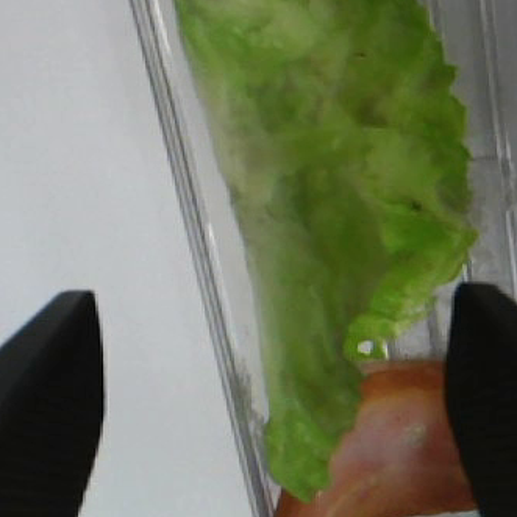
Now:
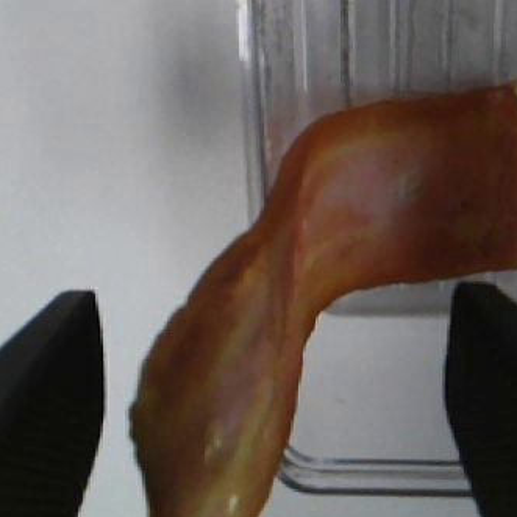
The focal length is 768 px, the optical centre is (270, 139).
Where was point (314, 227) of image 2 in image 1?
[331, 488]
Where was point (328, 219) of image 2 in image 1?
[344, 475]
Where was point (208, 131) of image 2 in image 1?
[241, 393]
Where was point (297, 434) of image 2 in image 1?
out of view
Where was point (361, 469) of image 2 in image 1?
out of view
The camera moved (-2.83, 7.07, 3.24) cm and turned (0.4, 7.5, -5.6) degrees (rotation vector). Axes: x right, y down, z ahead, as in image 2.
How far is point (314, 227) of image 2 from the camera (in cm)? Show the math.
Same point in image 1: (331, 488)
Lens distortion: small
With the camera's turn undone = (331, 488) rotated by (-0.4, -7.5, 5.6) degrees = (196, 494)
Parallax in y = 494 - 227 = 267 px
Pixels from centre = 494 - 139 = 355 px
Depth = (focal length * move down - pixels from centre * move ahead) / parallax = (768 * 7.07 - 355 * 3.24) / 267 = (5429.76 - 1150.2) / 267 = 4279.56 / 267 = 16.0 cm
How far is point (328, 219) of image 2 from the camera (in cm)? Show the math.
Same point in image 1: (344, 475)
Lens distortion: small
With the camera's turn undone = (344, 475) rotated by (-0.4, -7.5, 5.6) degrees = (210, 482)
Parallax in y = 482 - 219 = 263 px
Pixels from centre = 482 - 139 = 343 px
Depth = (focal length * move down - pixels from centre * move ahead) / parallax = (768 * 7.07 - 343 * 3.24) / 263 = (5429.76 - 1111.32) / 263 = 4318.44 / 263 = 16.4 cm
